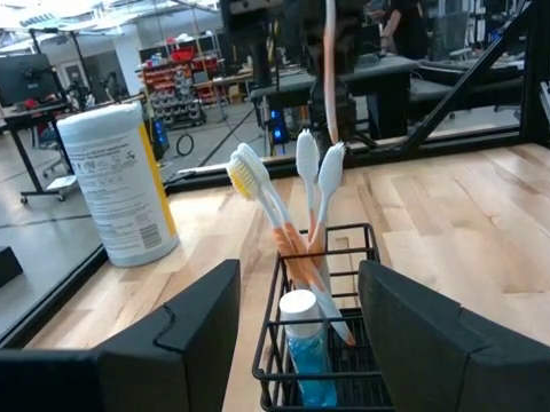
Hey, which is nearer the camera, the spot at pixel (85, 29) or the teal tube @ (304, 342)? the teal tube @ (304, 342)
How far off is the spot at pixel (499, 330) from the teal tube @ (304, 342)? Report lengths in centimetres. 17 centimeters
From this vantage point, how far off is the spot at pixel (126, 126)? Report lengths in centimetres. 47 centimeters
